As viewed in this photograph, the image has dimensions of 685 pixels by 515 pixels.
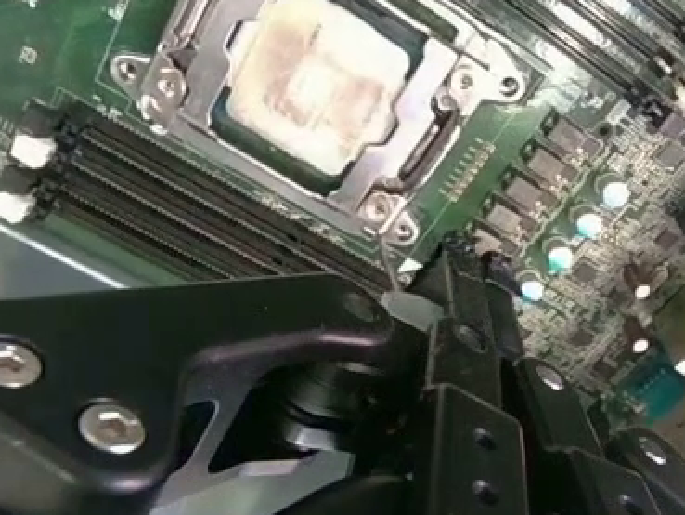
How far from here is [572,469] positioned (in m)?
0.093

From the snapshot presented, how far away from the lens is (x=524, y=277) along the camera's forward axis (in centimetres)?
23.8

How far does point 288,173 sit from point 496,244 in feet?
0.221

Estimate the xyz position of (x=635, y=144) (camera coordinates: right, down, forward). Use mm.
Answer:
(88, -34, 217)

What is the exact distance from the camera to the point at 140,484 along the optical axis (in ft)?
0.222

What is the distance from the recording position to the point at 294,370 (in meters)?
0.105

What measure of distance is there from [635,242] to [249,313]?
17.2 centimetres

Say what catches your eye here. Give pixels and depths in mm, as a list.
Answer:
- cover plate [435,136]: 218 mm
- socket [153,80]: 217 mm
- chip [309,62]: 207 mm

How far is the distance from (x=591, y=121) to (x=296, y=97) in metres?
0.086

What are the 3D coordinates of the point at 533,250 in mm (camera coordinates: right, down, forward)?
(62, -2, 237)

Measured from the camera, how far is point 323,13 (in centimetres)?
20.1

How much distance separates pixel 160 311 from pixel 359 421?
0.118 ft

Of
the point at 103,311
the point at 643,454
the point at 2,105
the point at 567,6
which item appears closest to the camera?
the point at 103,311

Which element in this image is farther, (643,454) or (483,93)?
(483,93)

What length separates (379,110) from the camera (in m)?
0.212

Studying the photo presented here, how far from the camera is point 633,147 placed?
0.714 feet

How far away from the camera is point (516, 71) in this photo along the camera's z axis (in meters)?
0.209

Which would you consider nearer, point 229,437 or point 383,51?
point 229,437
